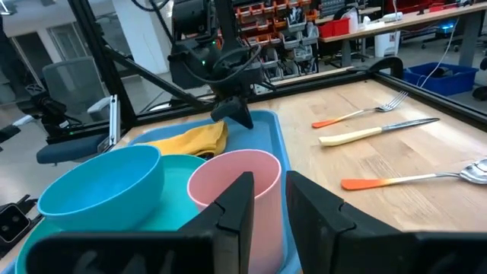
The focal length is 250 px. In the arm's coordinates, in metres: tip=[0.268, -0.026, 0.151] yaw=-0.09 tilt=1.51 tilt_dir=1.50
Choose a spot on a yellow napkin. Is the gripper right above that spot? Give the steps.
Yellow napkin: at (202, 141)
Where the gripper would land: below the picture
Gap right in the picture ≈ -0.117 m
Gap up in the picture ≈ 0.330 m
Picture right, in the arm's axes = (cos(yaw), sin(yaw)) = (cos(-0.09), sin(-0.09)) = (0.996, -0.090)
Picture up, in the arm's axes = (-sin(yaw), cos(yaw)) = (0.090, 0.996)
Move = gap right × picture right + gap up × picture up = -0.117 × (0.996, -0.090) + 0.330 × (0.090, 0.996) = (-0.087, 0.339) m
Target = tip + move = (0.268, -0.026) + (-0.087, 0.339) = (0.181, 0.313) m
Length of the move = √((-0.087)² + 0.339²) = 0.350 m
Lined up (within 0.02 m)? 0.350 ≥ 0.02, so no
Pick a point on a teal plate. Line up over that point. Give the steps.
Teal plate: at (176, 210)
Where the gripper would land: below the picture
Gap right in the picture ≈ -0.134 m
Gap up in the picture ≈ 0.175 m
Picture right, in the arm's axes = (cos(yaw), sin(yaw)) = (cos(-0.09), sin(-0.09)) = (0.996, -0.090)
Picture up, in the arm's axes = (-sin(yaw), cos(yaw)) = (0.090, 0.996)
Move = gap right × picture right + gap up × picture up = -0.134 × (0.996, -0.090) + 0.175 × (0.090, 0.996) = (-0.118, 0.186) m
Target = tip + move = (0.268, -0.026) + (-0.118, 0.186) = (0.150, 0.160) m
Length of the move = √((-0.118)² + 0.186²) = 0.220 m
Already lined up (within 0.02 m)? 0.220 ≥ 0.02, so no
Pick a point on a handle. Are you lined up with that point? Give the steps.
Handle: at (329, 141)
Where the gripper would land: below the picture
Gap right in the picture ≈ 0.105 m
Gap up in the picture ≈ 0.282 m
Picture right, in the arm's axes = (cos(yaw), sin(yaw)) = (cos(-0.09), sin(-0.09)) = (0.996, -0.090)
Picture up, in the arm's axes = (-sin(yaw), cos(yaw)) = (0.090, 0.996)
Move = gap right × picture right + gap up × picture up = 0.105 × (0.996, -0.090) + 0.282 × (0.090, 0.996) = (0.130, 0.271) m
Target = tip + move = (0.268, -0.026) + (0.130, 0.271) = (0.398, 0.245) m
Length of the move = √(0.130² + 0.271²) = 0.301 m
Lined up (within 0.02 m)? 0.301 ≥ 0.02, so no
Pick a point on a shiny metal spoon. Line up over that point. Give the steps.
Shiny metal spoon: at (472, 173)
Where the gripper would land: below the picture
Gap right in the picture ≈ 0.229 m
Gap up in the picture ≈ 0.148 m
Picture right, in the arm's axes = (cos(yaw), sin(yaw)) = (cos(-0.09), sin(-0.09)) = (0.996, -0.090)
Picture up, in the arm's axes = (-sin(yaw), cos(yaw)) = (0.090, 0.996)
Move = gap right × picture right + gap up × picture up = 0.229 × (0.996, -0.090) + 0.148 × (0.090, 0.996) = (0.241, 0.127) m
Target = tip + move = (0.268, -0.026) + (0.241, 0.127) = (0.509, 0.101) m
Length of the move = √(0.241² + 0.127²) = 0.272 m
Already lined up (within 0.02 m)? 0.272 ≥ 0.02, so no
